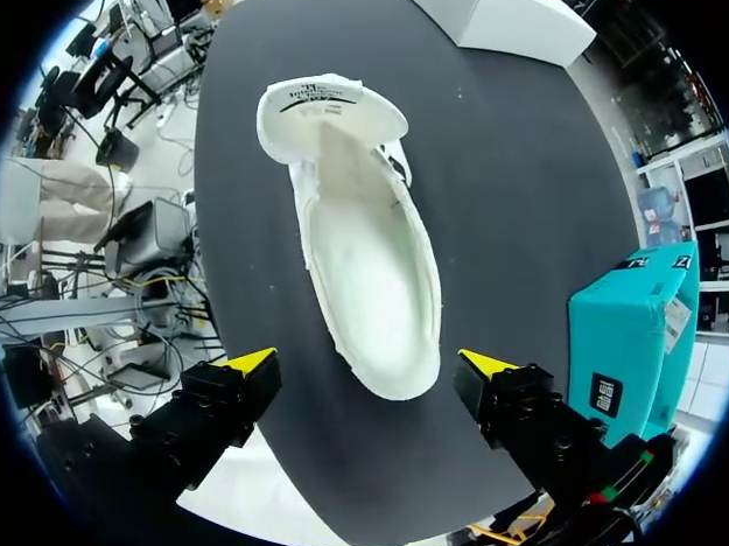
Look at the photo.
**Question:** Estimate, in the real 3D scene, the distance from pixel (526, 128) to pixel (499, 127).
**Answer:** 5.1 cm

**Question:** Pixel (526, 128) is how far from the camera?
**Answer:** 24.2 cm

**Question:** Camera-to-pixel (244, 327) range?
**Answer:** 23.3 cm

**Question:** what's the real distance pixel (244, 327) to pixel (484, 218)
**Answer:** 27.9 cm

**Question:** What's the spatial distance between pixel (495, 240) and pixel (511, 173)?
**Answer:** 9.1 cm

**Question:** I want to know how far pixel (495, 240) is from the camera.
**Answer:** 23.7 cm

